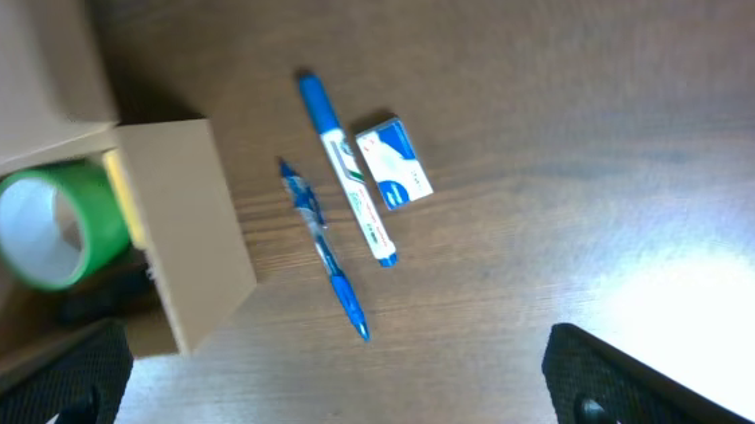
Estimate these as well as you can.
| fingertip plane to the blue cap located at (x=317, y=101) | 8 in. |
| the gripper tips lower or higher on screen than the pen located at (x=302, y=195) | Lower. |
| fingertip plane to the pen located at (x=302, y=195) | 8 in. |
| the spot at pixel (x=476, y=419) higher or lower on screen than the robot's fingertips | Lower. |
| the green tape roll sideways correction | Left 9 in. |
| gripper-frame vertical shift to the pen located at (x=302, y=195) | Down 3 in. |
